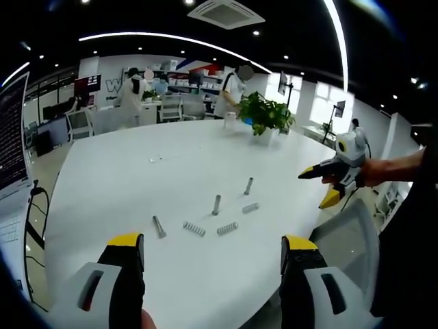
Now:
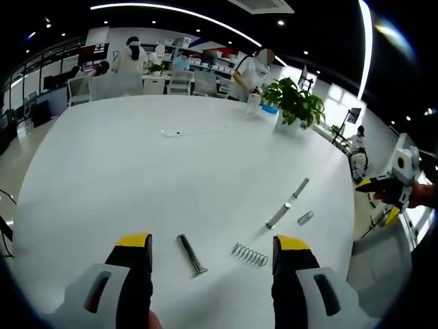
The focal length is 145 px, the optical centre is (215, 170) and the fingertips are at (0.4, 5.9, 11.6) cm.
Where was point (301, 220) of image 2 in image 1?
[245, 209]
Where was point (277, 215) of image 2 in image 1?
[217, 204]
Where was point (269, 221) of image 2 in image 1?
[213, 210]
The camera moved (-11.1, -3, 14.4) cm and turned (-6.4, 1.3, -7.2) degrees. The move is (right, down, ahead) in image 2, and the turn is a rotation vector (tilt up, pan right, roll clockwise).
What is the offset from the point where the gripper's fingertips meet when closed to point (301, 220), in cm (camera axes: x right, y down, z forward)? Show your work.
In image 1: (245, 209)
Lens distortion: too large to triangulate
Depth ≈ 24.7 cm
Right of the camera ≈ 17.6 cm
Down from the camera ≈ 10.1 cm
Offset = (right, down, depth) − fingertips = (17.6, 10.1, 24.7) − (0.4, 5.9, 11.6) = (17.2, 4.2, 13.1) cm
Would closing now pinch that exact spot? no
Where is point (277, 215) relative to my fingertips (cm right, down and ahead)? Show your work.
In image 1: (217, 204)
Lens distortion: too large to triangulate
Depth ≈ 20.8 cm
Right of the camera ≈ 9.9 cm
Down from the camera ≈ 7.1 cm
Offset = (right, down, depth) − fingertips = (9.9, 7.1, 20.8) − (0.4, 5.9, 11.6) = (9.5, 1.2, 9.2) cm
Would closing now pinch that exact spot? no
